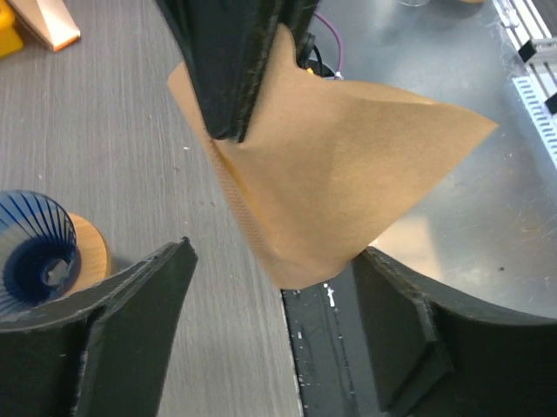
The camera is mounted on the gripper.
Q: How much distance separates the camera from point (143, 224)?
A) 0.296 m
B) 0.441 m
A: B
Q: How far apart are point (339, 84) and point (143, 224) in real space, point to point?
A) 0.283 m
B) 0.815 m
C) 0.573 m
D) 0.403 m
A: D
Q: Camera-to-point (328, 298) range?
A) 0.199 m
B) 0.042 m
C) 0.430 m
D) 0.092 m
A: C
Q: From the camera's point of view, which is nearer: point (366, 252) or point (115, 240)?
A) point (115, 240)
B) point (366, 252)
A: B
